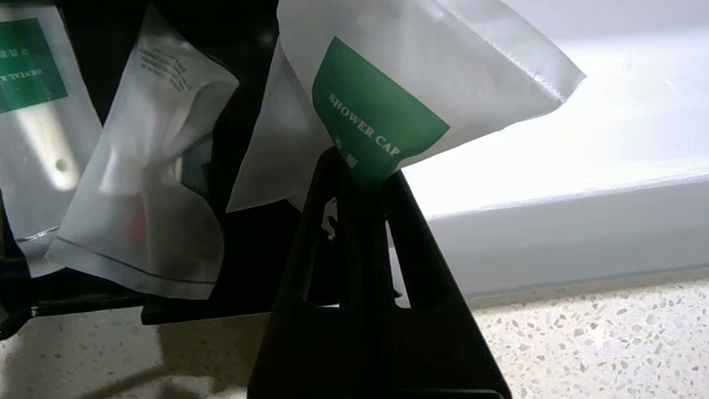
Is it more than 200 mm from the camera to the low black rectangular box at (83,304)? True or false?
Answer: False.
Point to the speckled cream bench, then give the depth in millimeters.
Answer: (620,355), 255 mm
